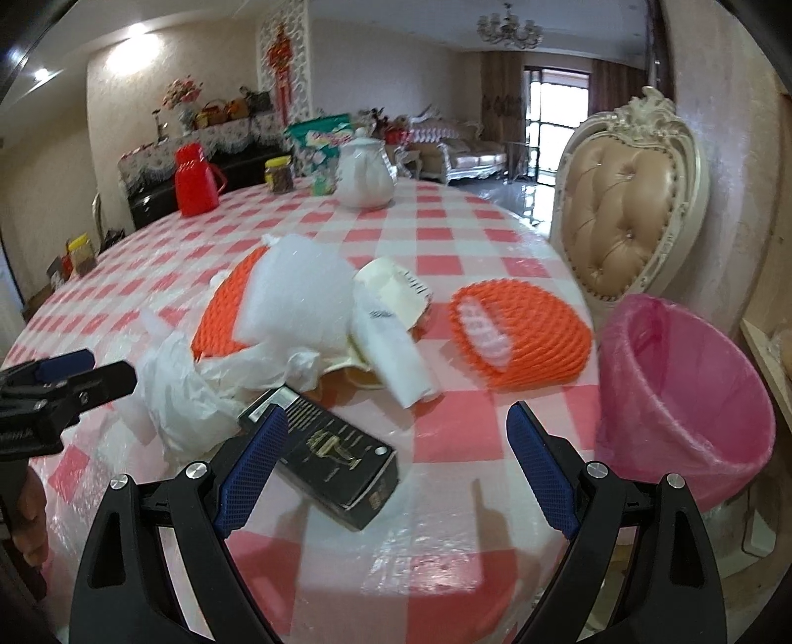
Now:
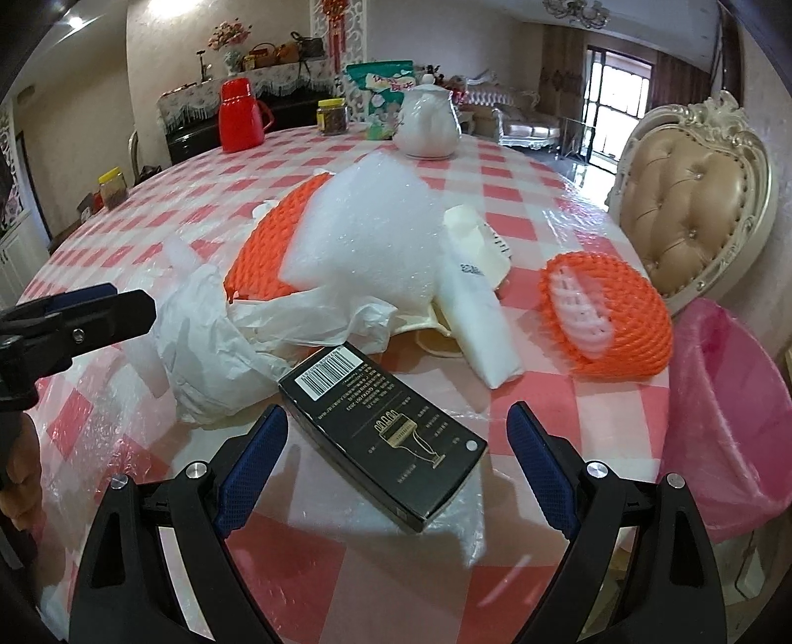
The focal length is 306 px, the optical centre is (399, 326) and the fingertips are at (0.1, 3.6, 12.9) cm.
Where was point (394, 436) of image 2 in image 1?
[321, 448]
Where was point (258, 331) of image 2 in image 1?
[221, 381]
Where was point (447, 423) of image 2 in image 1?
[361, 436]
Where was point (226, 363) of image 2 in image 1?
[198, 408]
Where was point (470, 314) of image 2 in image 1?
[381, 351]
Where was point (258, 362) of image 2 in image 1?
[222, 405]
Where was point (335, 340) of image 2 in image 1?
[277, 383]
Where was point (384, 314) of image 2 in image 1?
[309, 359]
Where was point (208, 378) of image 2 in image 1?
[186, 421]
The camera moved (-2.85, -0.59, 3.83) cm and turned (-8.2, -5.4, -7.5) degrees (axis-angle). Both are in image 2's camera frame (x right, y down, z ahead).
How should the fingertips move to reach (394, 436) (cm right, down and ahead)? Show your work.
In image 1: (321, 448)
Lens distortion: too large to triangulate
Depth: about 10.7 cm
Right of the camera: about -0.2 cm
Down from the camera: about 4.0 cm
Offset = (right, down, depth) - fingertips = (-0.2, 4.0, 10.7) - (0.1, 3.6, 12.9) = (-0.3, 0.4, -2.2) cm
Between the fingers? yes
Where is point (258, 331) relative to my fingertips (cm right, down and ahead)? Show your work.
In image 1: (221, 381)
Lens distortion: too large to triangulate
Depth: about 12.8 cm
Right of the camera: about -6.4 cm
Down from the camera: about 0.2 cm
Offset = (right, down, depth) - fingertips = (-6.4, 0.2, 12.8) - (0.1, 3.6, 12.9) = (-6.5, -3.4, -0.1) cm
Between the fingers? no
